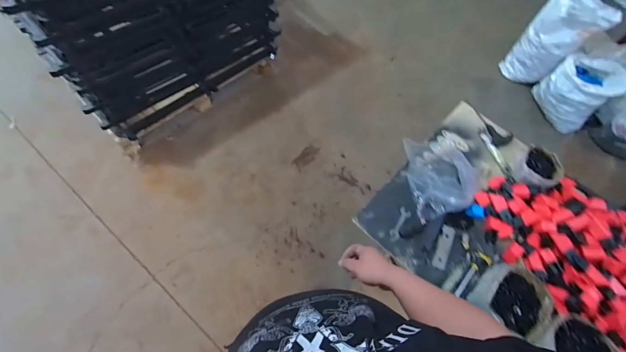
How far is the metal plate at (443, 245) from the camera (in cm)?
84.8
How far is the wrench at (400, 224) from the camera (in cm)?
87.1
